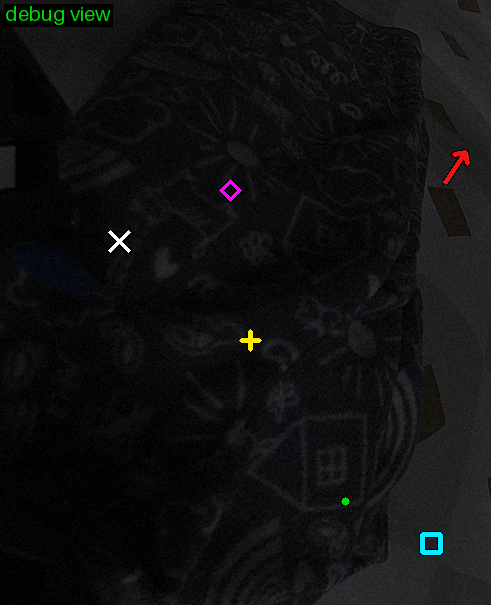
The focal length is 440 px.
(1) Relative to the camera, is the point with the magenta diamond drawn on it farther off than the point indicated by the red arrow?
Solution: no
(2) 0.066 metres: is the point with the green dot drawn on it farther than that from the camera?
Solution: yes
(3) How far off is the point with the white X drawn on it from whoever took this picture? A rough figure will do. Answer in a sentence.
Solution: The distance from the camera to the point with the white X drawn on it is 0.13 metres.
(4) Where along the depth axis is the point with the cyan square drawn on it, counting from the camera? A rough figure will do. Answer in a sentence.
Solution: The depth of the point with the cyan square drawn on it is 0.25 metres.
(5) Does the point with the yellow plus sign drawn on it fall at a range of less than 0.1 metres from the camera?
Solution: no
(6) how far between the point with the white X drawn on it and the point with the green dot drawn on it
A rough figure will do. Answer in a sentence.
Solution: The point with the white X drawn on it and the point with the green dot drawn on it are 0.11 metres apart.
